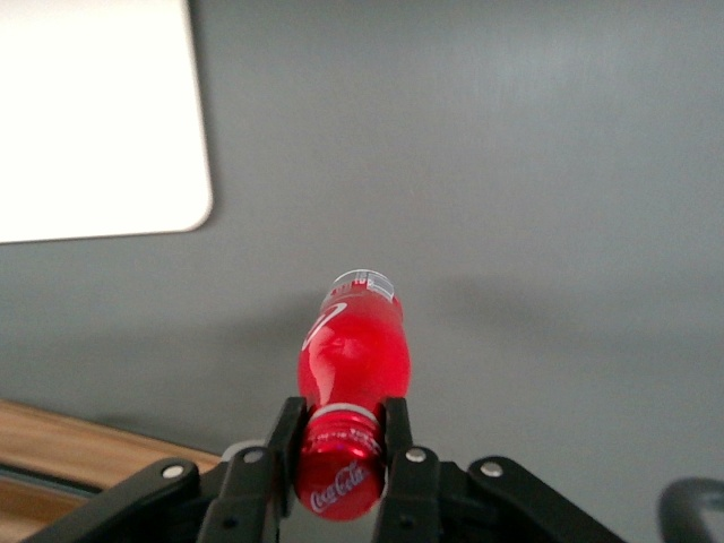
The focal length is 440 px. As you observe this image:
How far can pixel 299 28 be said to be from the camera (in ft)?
1.32

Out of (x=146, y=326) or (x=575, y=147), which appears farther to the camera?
(x=146, y=326)

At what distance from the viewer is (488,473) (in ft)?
0.33

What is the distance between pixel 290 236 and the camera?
1.439 feet

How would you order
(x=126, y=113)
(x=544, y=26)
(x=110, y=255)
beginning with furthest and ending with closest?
(x=110, y=255) → (x=126, y=113) → (x=544, y=26)

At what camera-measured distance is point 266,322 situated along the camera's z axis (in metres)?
0.46

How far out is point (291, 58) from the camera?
1.338 feet

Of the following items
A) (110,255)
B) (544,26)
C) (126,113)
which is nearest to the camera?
(544,26)

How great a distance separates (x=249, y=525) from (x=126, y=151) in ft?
1.44

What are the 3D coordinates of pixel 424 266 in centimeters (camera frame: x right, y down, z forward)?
(5.8, -0.6, 43.9)

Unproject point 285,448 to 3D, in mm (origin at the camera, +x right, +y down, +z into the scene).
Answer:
(-22, 48, 119)

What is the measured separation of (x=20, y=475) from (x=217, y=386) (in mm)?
174

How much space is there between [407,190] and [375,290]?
221mm

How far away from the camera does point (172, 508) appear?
0.10m

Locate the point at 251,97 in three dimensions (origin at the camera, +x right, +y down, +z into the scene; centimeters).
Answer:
(-11.0, -16.7, 41.6)

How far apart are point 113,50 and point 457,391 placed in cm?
48.1

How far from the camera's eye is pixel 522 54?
398 mm

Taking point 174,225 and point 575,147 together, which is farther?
point 174,225

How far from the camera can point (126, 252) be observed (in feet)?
1.47

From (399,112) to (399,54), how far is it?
52mm

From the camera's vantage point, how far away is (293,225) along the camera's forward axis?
0.44 m

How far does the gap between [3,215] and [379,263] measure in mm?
390
